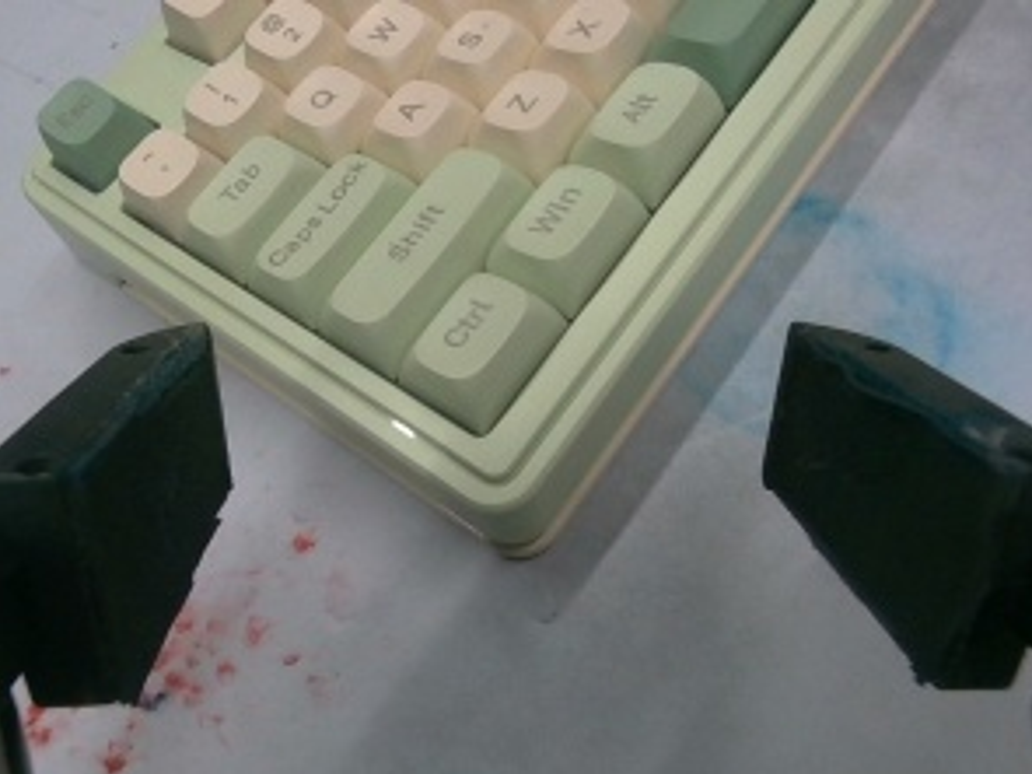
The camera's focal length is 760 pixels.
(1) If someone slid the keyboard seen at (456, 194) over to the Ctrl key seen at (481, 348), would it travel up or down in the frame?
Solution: Down.
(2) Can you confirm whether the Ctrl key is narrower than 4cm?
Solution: Yes.
